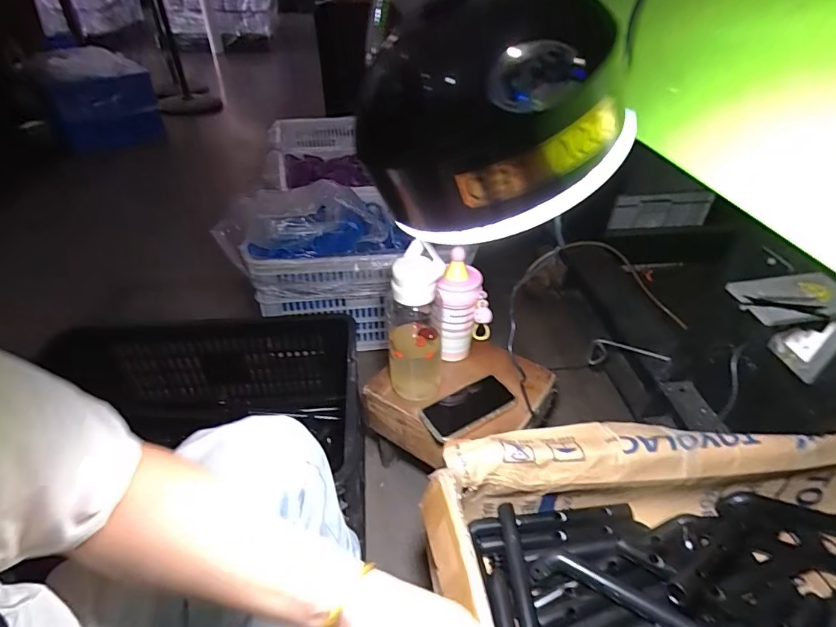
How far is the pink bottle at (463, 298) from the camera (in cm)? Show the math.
Edge pixels: (453, 247), (467, 357)
True size ≈ 19.9 cm
Apparent size = √((467 - 453)² + (357 - 247)²) = 111 px
Focal length ≈ 450 px
Distance from the camera = focal length · true size / apparent size = 450 · 19.9 / 111 = 80.7 cm
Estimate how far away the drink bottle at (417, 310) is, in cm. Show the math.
Edge pixels: (417, 239), (410, 401)
True size ≈ 26.9 cm
Apparent size = √((417 - 410)² + (401 - 239)²) = 162 px
Distance from the camera = focal length · true size / apparent size = 450 · 26.9 / 162 = 74.7 cm
